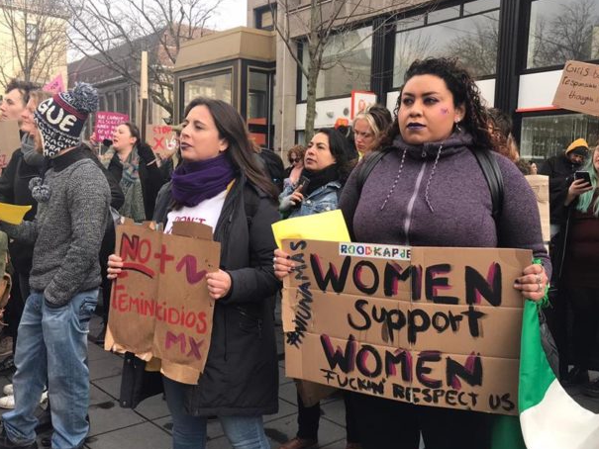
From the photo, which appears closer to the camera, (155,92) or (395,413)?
(395,413)

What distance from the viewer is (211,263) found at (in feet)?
7.49

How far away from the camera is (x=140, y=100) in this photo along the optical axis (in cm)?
812

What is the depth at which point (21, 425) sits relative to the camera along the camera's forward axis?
3.29 metres

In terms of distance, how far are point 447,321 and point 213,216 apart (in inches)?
42.1

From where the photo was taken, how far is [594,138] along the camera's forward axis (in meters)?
12.4

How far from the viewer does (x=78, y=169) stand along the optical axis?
3.08 metres

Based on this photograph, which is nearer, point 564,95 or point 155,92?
point 564,95

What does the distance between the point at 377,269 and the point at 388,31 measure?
15177 millimetres

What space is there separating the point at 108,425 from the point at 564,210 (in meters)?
3.77

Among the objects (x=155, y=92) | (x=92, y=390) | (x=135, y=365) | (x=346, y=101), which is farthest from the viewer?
(x=155, y=92)

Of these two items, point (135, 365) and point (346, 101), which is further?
point (346, 101)

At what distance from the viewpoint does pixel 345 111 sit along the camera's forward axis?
18590 millimetres

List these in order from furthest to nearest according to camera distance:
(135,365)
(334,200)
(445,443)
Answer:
1. (334,200)
2. (135,365)
3. (445,443)

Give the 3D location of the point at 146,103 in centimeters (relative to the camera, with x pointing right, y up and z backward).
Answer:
(-212, 168, -810)

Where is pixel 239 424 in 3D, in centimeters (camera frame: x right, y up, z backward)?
(-25, -83, -240)

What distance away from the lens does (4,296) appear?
4.23 m

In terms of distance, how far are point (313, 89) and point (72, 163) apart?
442 inches

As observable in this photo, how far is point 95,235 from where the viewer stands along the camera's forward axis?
3.02m

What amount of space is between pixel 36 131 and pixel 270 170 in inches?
107

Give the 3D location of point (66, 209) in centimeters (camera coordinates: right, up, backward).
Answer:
(-124, 8, -308)

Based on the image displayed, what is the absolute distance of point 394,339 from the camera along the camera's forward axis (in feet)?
6.77

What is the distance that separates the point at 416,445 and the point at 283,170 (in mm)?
4566
